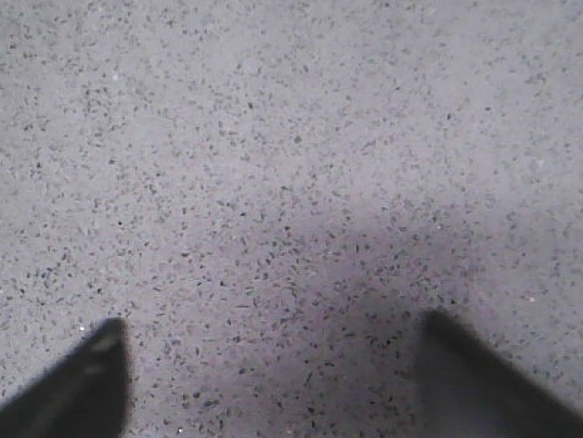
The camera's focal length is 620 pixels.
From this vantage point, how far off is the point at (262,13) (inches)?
Estimated at 11.8in.
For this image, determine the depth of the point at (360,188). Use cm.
Around 28.2cm.
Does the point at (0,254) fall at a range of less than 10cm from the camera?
No
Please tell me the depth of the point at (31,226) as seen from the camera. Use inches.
Its depth is about 10.2in.
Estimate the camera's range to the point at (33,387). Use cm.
That's 8.5cm.
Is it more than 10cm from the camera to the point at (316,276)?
Yes
